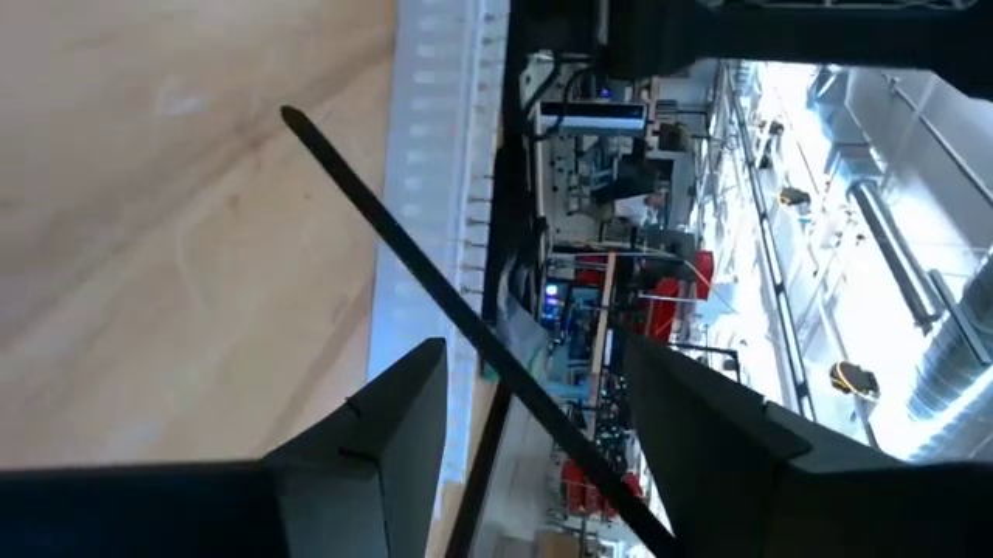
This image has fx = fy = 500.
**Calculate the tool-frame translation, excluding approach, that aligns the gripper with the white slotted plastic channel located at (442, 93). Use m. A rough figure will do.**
Move 0.04 m left and 0.05 m up.

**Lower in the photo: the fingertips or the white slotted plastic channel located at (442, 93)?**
The fingertips are lower in the photo.

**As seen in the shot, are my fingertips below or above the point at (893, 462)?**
In the shot, the fingertips are above the point at (893, 462).

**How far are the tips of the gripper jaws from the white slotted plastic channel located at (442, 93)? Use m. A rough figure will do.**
I estimate 0.19 m.

